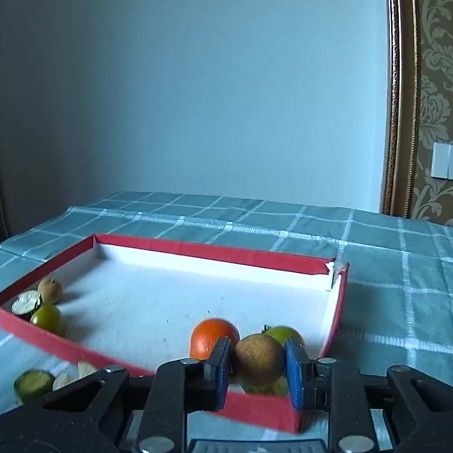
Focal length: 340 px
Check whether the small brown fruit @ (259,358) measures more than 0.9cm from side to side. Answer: yes
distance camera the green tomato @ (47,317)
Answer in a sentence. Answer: Looking through the camera, the green tomato @ (47,317) is about 25.6cm away.
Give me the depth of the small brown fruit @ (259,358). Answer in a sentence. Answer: From the lens, the small brown fruit @ (259,358) is about 12.3cm away.
